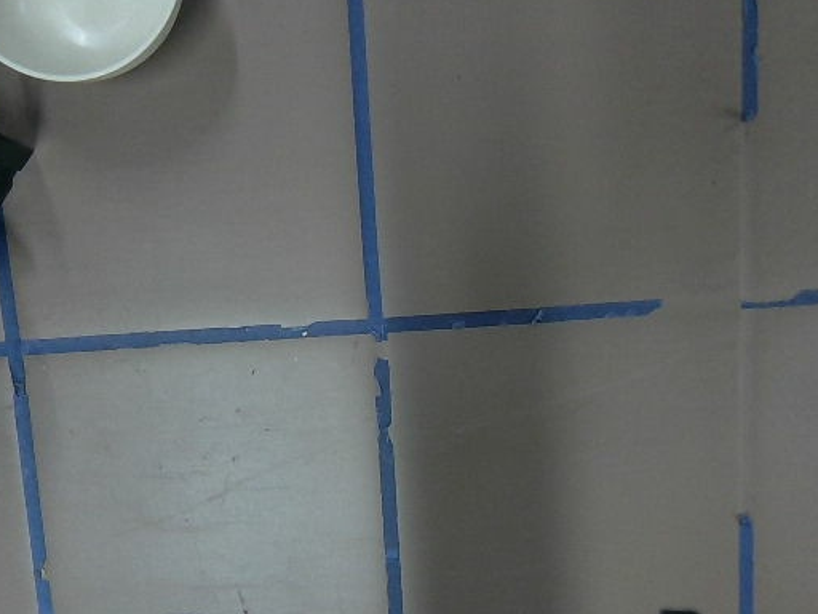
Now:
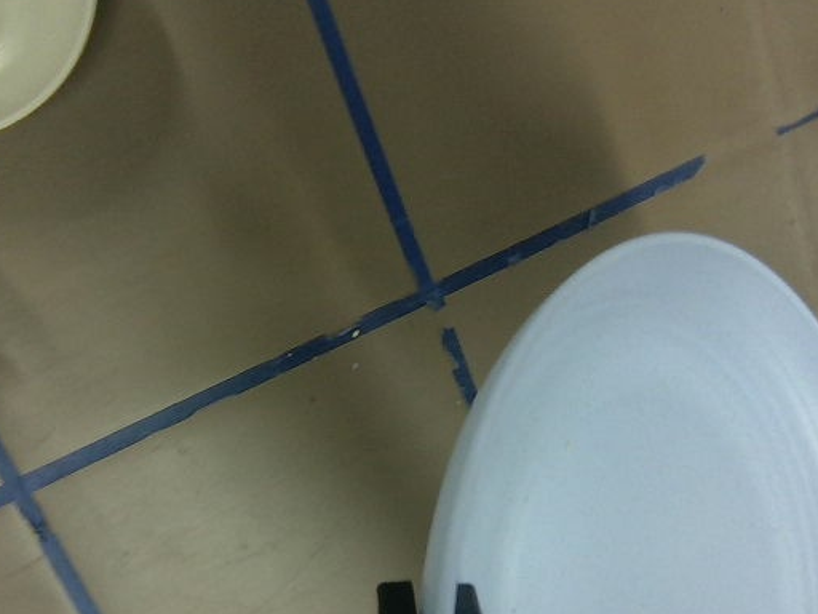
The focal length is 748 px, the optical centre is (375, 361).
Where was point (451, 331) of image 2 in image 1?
[384, 362]
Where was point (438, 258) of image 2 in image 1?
[393, 300]
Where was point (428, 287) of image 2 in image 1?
[377, 319]
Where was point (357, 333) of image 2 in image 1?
[306, 333]
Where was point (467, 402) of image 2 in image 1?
[380, 427]
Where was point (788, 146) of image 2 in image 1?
[749, 319]
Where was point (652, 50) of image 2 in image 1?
[638, 192]
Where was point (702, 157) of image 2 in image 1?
[659, 301]
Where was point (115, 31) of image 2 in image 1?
[201, 43]
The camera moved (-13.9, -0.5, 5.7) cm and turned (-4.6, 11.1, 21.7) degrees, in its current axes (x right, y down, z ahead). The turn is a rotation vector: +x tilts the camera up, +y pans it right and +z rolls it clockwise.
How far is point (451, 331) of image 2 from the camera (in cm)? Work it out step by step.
In image 1: (384, 362)
Lens distortion: small
Corrected for the turn = (384, 362) rotated by (4.6, -11.1, -21.7) degrees = (229, 327)
Parallax in x = 229 - 451 = -222 px
Pixels from centre = 229 - 375 = -146 px
Depth = (focal length × move right - pixels from centre × move ahead) / parallax = (748 × (-13.9) - (-146) × 5.7) / (-222) = (-10397.2 - (-832.2)) / (-222) = -9565 / (-222) = 43.1 cm
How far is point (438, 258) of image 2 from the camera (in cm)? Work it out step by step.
In image 1: (393, 300)
Lens distortion: small
Corrected for the turn = (393, 300) rotated by (4.6, -11.1, -21.7) degrees = (214, 264)
Parallax in x = 214 - 438 = -224 px
Pixels from centre = 214 - 375 = -161 px
Depth = (focal length × move right - pixels from centre × move ahead) / parallax = (748 × (-13.9) - (-161) × 5.7) / (-224) = (-10397.2 - (-917.7)) / (-224) = -9479.5 / (-224) = 42.3 cm
